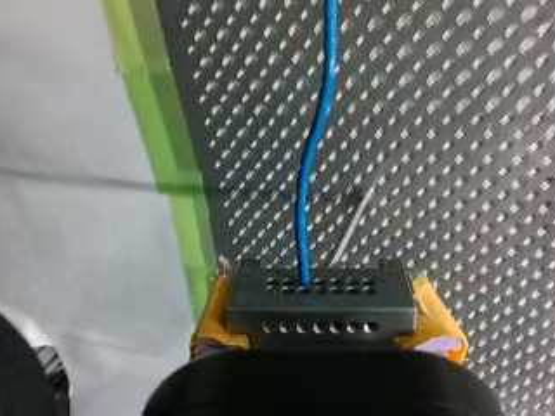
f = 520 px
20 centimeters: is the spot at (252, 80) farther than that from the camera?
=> yes
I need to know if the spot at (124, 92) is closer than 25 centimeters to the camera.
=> no
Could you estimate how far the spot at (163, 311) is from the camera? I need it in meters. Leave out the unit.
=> 0.60
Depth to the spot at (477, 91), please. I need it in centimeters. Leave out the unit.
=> 36
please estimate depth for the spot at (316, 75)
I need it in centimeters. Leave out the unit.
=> 40
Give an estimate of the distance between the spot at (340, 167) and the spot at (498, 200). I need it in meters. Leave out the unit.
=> 0.13
